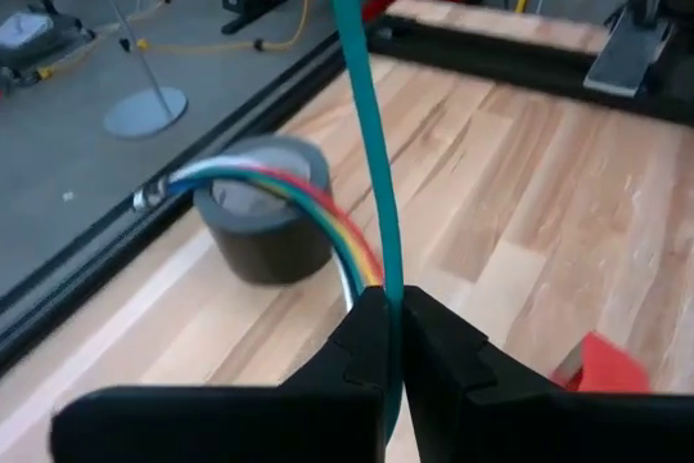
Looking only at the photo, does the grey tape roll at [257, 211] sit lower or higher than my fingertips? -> In the photo, the grey tape roll at [257, 211] appears higher than the fingertips.
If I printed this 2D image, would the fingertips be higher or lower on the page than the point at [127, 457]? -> In the 2D image, the fingertips appear higher than the point at [127, 457].
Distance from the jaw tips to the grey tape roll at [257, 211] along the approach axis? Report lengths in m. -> 0.196 meters forward.
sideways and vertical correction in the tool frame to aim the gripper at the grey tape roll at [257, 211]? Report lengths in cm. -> In the tool frame, pointing the fingers straight at the grey tape roll at [257, 211] calls for a shift of 7.5 centimeters left and 3.2 centimeters down.
